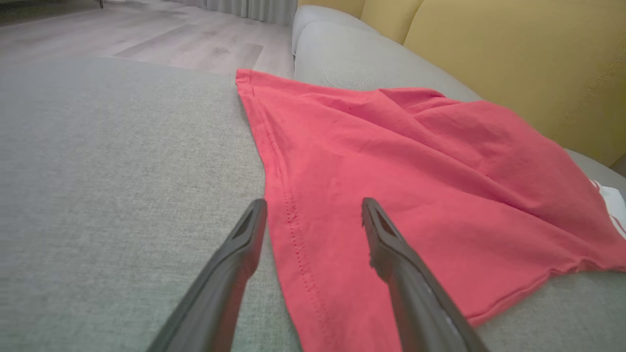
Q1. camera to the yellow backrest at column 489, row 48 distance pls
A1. Approximately 79.6 cm.

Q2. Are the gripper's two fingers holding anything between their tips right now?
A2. No, the tips are apart with nothing gripped between them.

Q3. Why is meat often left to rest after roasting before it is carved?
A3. Resting helps the meat hold on to its juices when it is cut.

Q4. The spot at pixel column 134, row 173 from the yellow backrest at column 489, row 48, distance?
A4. Approximately 107.4 cm.

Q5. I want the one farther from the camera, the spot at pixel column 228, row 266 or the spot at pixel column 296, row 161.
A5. The spot at pixel column 296, row 161.

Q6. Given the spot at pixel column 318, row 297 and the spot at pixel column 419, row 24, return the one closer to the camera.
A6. The spot at pixel column 318, row 297.

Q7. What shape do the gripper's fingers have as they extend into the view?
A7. They are long and narrow, tapering towards their tips.

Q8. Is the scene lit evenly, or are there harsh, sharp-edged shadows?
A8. The scene is lit softly and fairly evenly, without harsh shadows.

